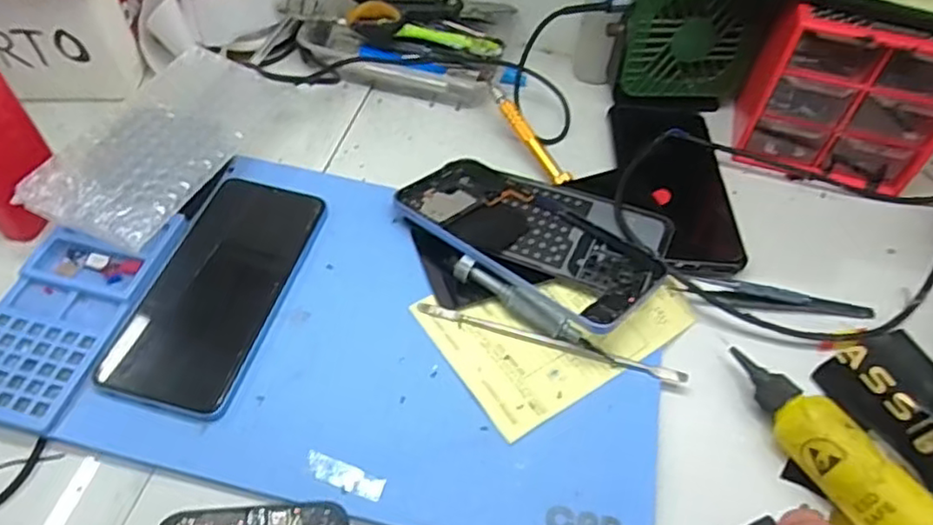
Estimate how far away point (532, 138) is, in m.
0.472
